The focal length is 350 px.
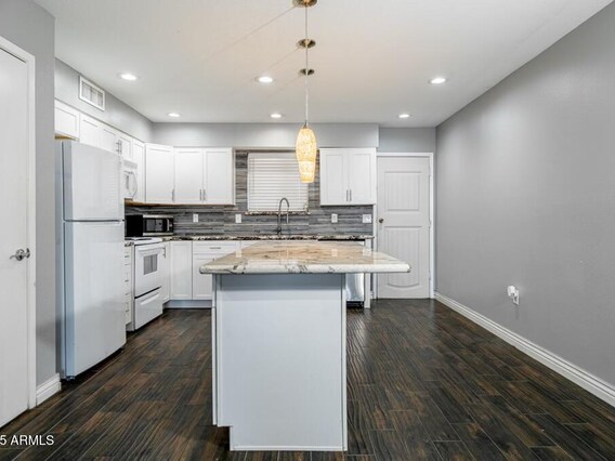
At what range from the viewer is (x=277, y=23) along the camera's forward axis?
2.34m

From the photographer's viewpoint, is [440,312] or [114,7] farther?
[440,312]

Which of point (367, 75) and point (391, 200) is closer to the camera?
point (367, 75)

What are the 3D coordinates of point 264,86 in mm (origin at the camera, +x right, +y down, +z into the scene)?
(-419, -1431, 3447)

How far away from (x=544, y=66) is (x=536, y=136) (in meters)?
0.53

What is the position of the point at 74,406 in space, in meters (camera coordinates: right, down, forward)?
(-1.41, 1.07, 2.15)

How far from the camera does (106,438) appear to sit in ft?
5.96

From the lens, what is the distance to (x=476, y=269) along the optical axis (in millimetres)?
3712

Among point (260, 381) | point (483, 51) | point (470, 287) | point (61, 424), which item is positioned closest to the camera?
point (260, 381)

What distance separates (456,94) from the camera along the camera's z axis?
3656mm

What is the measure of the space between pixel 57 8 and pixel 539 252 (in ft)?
12.5

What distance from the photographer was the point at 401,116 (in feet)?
14.6

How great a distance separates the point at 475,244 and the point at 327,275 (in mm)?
2745

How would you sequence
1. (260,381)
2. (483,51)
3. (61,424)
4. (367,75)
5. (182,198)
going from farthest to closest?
(182,198), (367,75), (483,51), (61,424), (260,381)

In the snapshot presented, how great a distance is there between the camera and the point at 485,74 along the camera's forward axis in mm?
3113

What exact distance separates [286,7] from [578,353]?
117 inches

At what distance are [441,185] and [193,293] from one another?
363cm

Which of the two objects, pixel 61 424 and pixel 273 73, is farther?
pixel 273 73

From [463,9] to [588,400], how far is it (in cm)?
256

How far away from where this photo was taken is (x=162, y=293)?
4.26 m

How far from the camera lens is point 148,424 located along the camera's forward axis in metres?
1.93

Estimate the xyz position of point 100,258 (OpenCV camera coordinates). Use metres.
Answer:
(-1.60, 0.21, 2.74)

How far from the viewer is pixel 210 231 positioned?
4987 millimetres
